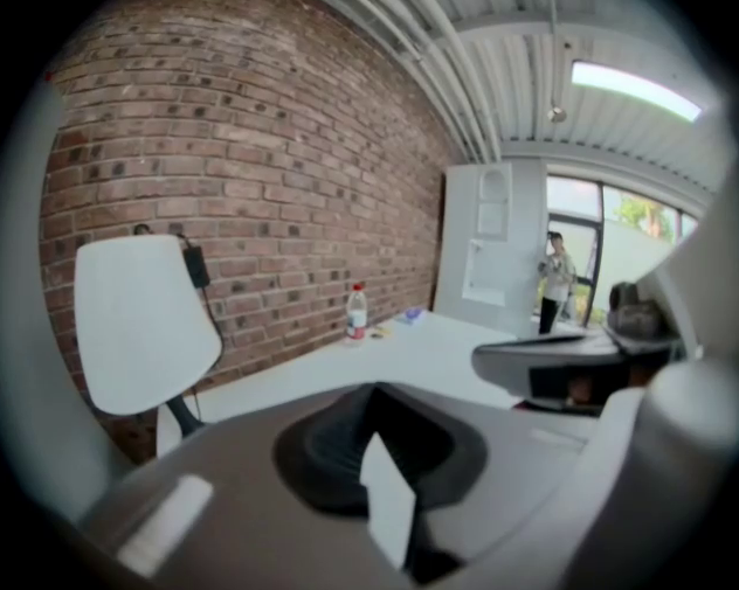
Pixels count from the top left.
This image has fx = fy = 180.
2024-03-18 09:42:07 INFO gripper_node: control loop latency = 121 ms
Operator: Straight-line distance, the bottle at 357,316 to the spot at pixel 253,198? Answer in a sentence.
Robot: My estimate is 49.3 centimetres.
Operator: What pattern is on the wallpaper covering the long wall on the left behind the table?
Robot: No wallpaper; it's bare brick.
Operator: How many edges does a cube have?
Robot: A cube has 12 edges.
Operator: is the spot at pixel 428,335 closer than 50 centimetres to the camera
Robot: nope
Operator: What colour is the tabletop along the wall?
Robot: White.
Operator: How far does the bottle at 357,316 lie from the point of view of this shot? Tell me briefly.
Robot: Depth: 57.2 centimetres.
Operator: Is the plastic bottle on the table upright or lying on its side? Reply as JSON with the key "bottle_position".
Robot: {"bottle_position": "upright"}
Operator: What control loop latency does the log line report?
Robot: The log line reports a control loop latency of 121 ms.
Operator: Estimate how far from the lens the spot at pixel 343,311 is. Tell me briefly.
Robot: Somewhere near 82.2 centimetres.
